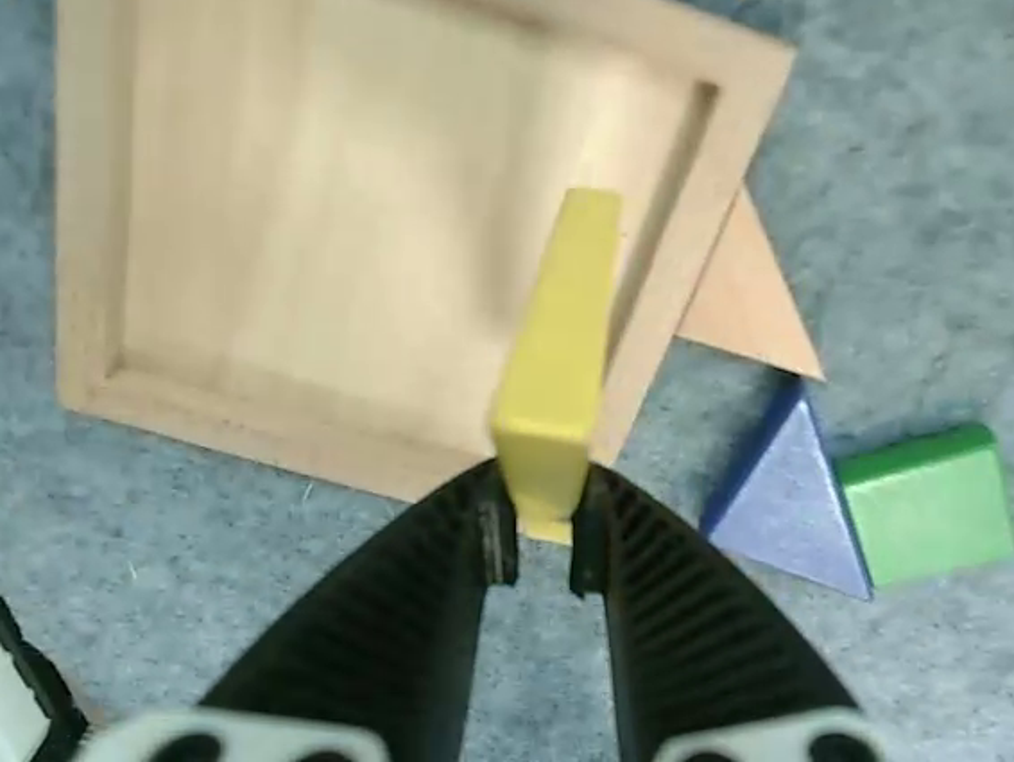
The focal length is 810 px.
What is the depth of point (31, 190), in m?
0.164
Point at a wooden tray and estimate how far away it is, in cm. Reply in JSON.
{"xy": [94, 151], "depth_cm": 15.0}
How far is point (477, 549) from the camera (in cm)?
10.4
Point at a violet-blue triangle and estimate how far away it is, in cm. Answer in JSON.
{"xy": [789, 504], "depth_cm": 18.8}
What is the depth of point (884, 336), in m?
0.175
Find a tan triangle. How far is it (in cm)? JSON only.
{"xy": [746, 305], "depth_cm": 16.2}
